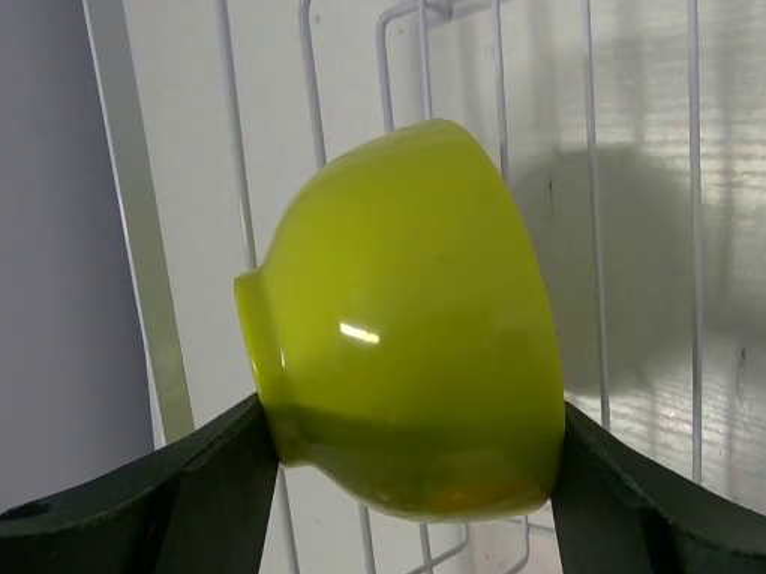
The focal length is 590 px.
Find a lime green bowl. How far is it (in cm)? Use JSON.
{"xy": [394, 306], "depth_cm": 11.0}
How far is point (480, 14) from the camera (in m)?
0.21
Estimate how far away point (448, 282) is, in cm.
11.0
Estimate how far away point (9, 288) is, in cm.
37.5
